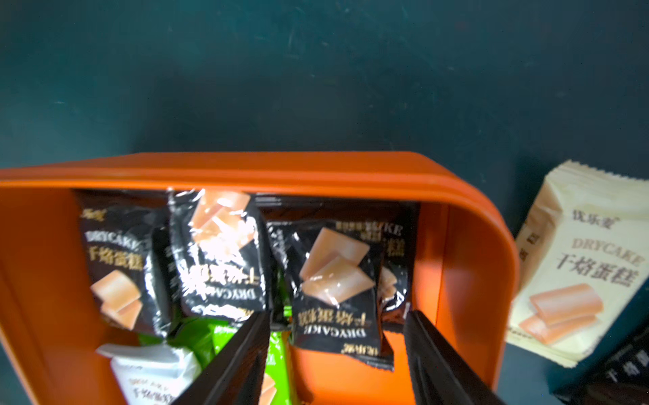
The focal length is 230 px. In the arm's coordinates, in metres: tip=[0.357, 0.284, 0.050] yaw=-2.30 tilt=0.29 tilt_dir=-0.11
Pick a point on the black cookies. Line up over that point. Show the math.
Black cookies: at (336, 280)
Spot straight below the gripper: (339, 326)
Gap right in the image: about -0.001 m
Gap up in the image: about 0.022 m
Image right, in the arm's axes = (cos(yaw), sin(yaw)) = (cos(-2.30), sin(-2.30)) = (-0.666, -0.746)
Image up, in the arm's axes = (-sin(yaw), cos(yaw)) = (0.746, -0.666)
Move = gap right * image right + gap up * image up = -0.001 * (-0.666, -0.746) + 0.022 * (0.746, -0.666) = (0.017, -0.014) m
Target = tip + move = (0.357, 0.284) + (0.017, -0.014) = (0.374, 0.270) m
Distance to move = sqrt(0.017^2 + (-0.014)^2) = 0.022 m
Lined up before moving (within 0.02 m)? 0.022 >= 0.02, so no
